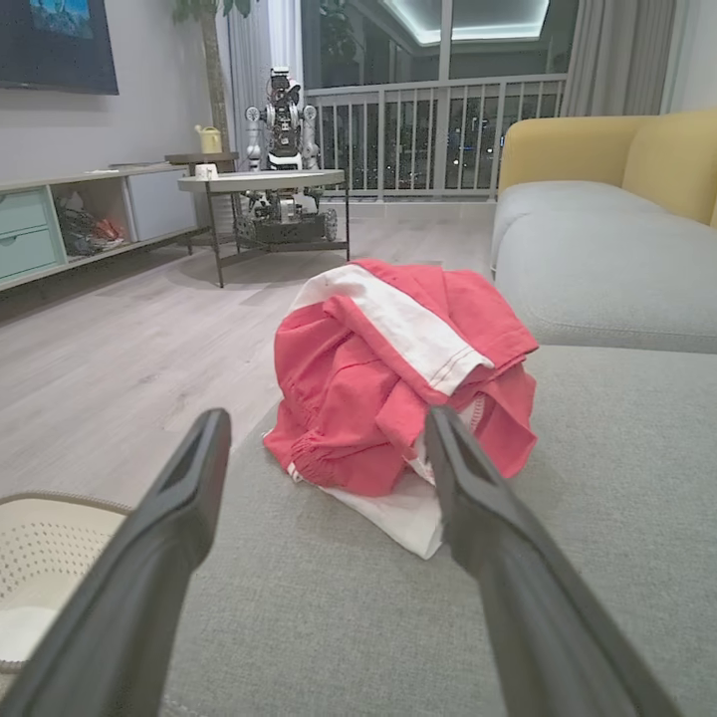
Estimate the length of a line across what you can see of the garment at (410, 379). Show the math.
True span ~ 19.4 cm
Edge pixels: (338, 496), (476, 274)
Span in pixels = sqrt((476 - 338)**2 + (496 - 274)**2) = 261 px
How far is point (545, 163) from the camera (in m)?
2.41
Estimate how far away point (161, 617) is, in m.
0.07
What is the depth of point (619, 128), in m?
2.22
